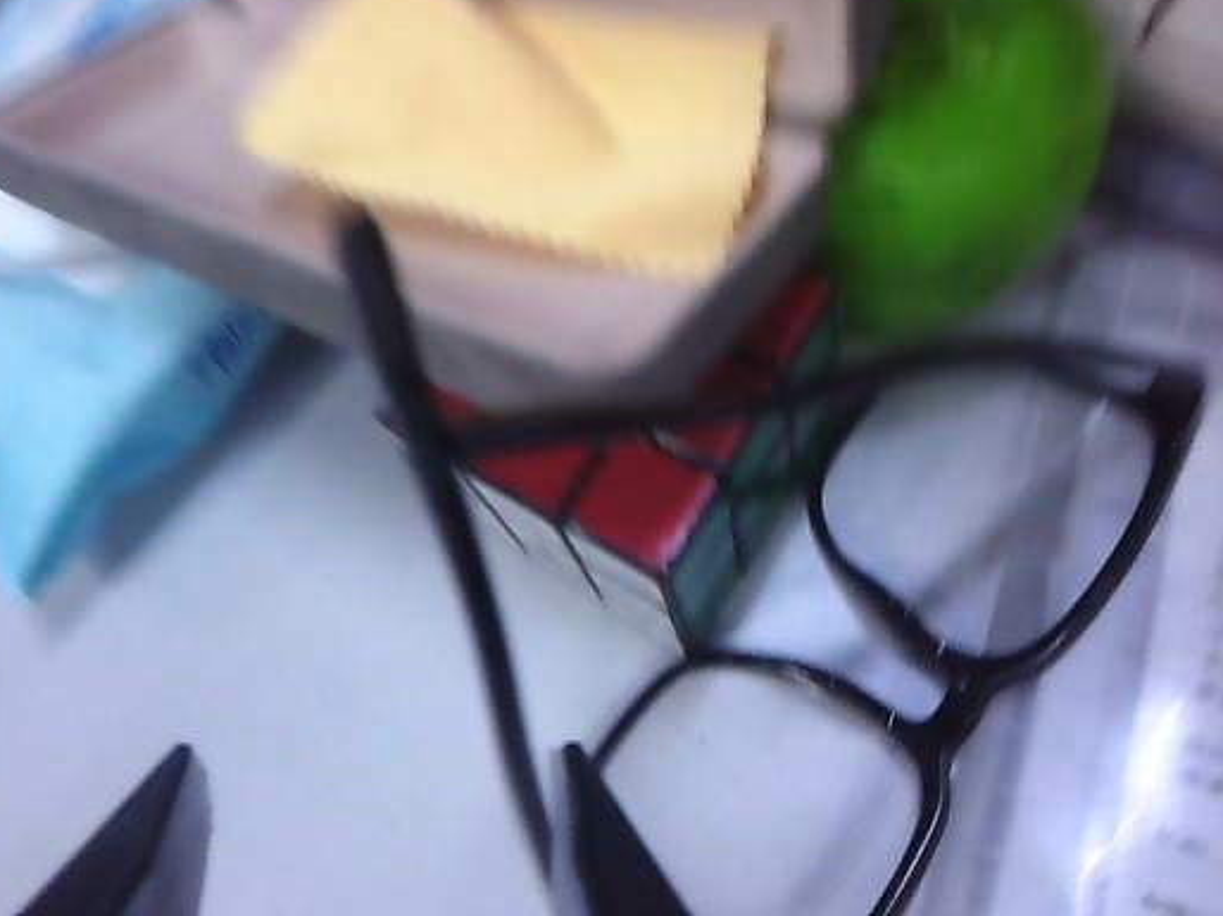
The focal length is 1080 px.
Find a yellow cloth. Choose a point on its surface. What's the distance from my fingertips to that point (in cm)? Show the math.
Where the fingertips would meet: pixel (379, 762), depth ≈ 9.6 cm
Yellow cloth: pixel (586, 132), depth ≈ 17.4 cm
Ahead = object depth − fingertip depth = 17.4 − 9.6 = 7.8 cm
Right of the fingertips ≈ 2.6 cm
Down from the fingertips ≈ -7.1 cm
Straight-line distance = √(ahead² + right² + down²) = √(7.8² + 2.6² + (-7.1)²) = 10.9 cm
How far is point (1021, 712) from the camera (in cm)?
18.4
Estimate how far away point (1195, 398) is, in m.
0.197
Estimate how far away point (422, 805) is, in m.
0.207
